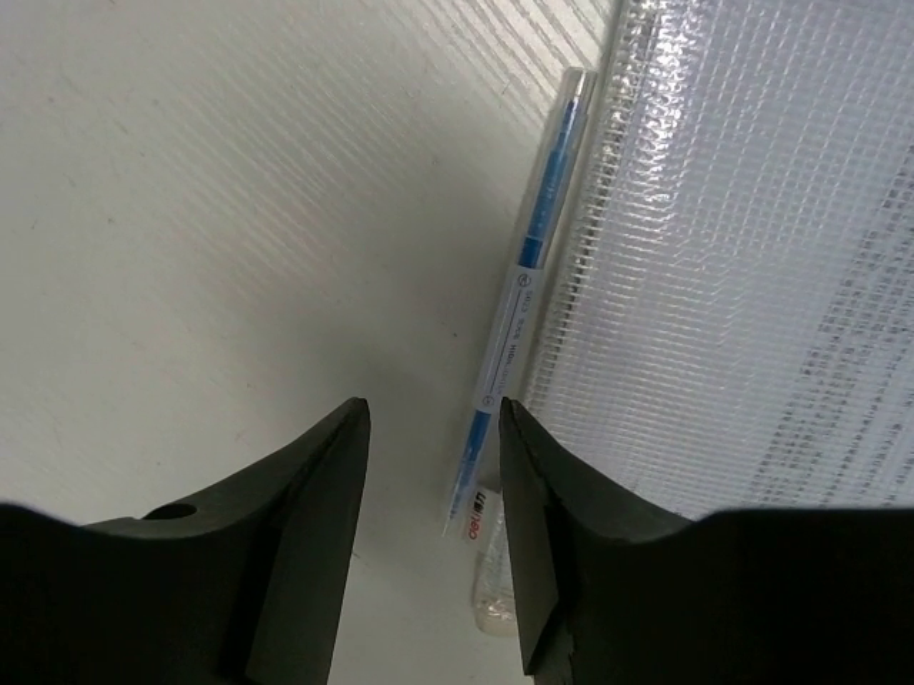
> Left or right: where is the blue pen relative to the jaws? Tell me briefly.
My answer: right.
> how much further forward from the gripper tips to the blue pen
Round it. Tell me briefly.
That'd be 0.04 m.
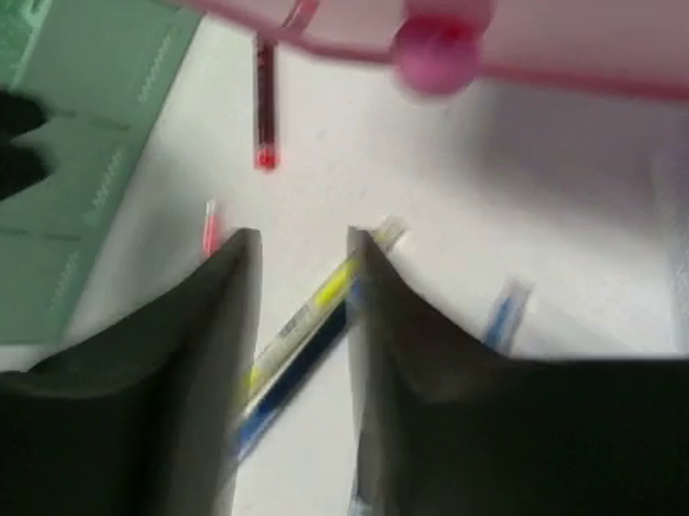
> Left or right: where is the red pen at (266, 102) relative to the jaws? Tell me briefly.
My answer: left.
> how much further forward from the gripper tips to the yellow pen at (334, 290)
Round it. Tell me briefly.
That'd be 0.06 m.
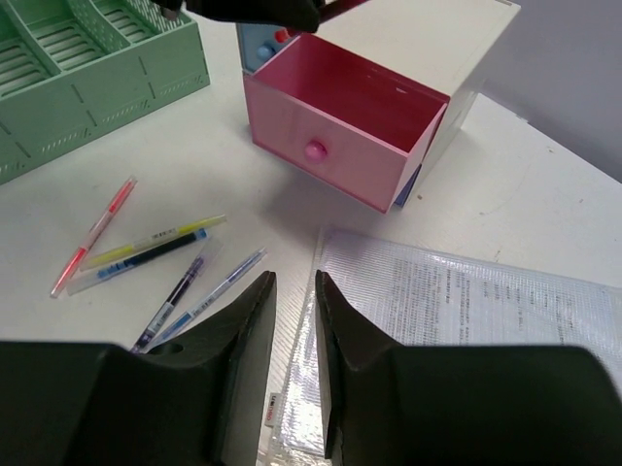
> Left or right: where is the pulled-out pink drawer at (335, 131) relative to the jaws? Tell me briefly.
My answer: right.
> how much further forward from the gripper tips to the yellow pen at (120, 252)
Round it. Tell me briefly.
That'd be 0.15 m.
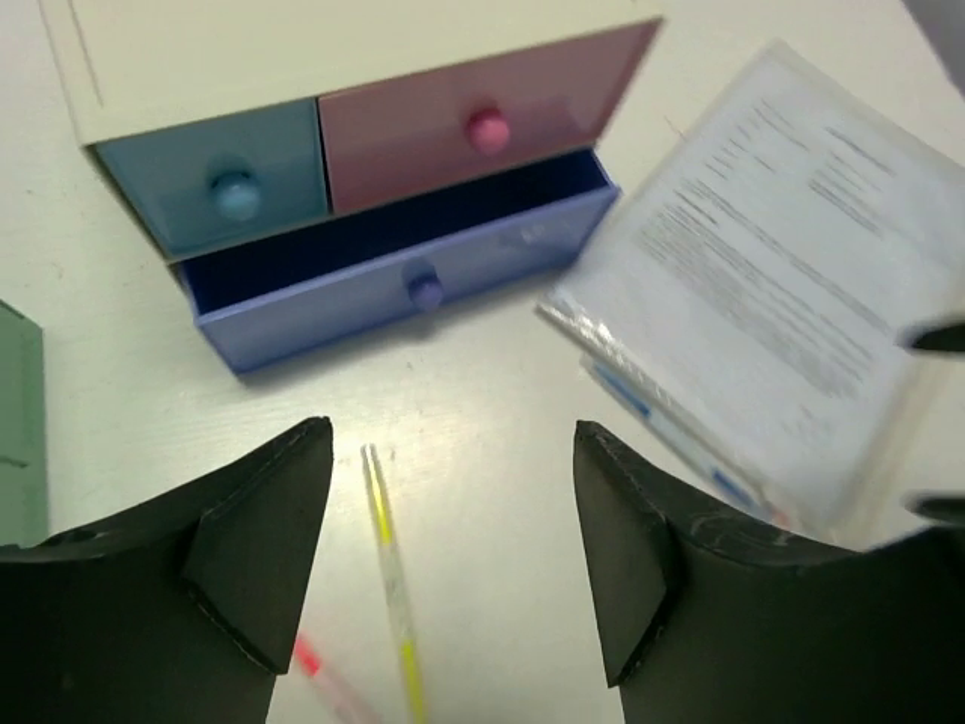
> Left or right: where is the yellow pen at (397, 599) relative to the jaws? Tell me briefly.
My answer: left.
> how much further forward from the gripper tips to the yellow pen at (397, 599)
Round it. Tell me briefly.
That'd be 0.02 m.
